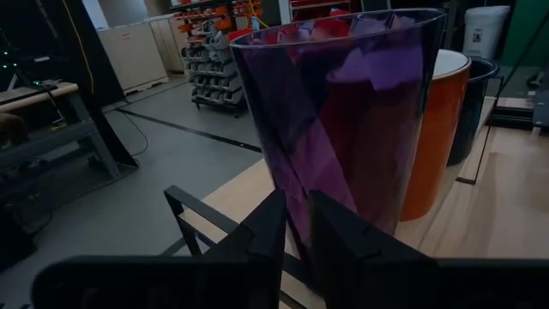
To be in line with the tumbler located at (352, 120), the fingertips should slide 0.7 inches to the right.
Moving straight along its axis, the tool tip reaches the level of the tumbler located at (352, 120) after 0.3 inches.
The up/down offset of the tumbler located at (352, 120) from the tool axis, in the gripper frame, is 1.3 inches up.
